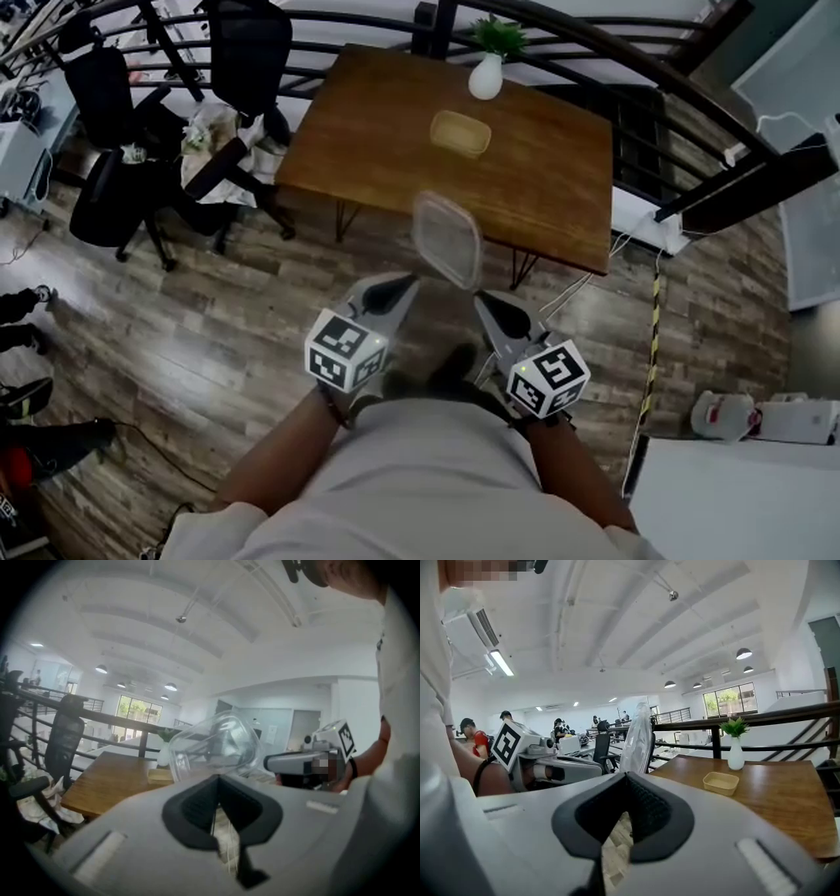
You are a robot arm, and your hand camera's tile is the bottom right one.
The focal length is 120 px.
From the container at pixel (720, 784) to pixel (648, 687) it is 6.0 m.
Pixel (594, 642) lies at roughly 3.1 m from the camera.
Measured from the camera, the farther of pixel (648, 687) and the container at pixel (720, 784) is pixel (648, 687).
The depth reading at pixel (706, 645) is 3.9 m.
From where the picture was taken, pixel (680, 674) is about 6.5 m away.
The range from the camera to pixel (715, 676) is 5.3 m.
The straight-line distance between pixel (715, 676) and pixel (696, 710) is 2.3 m.
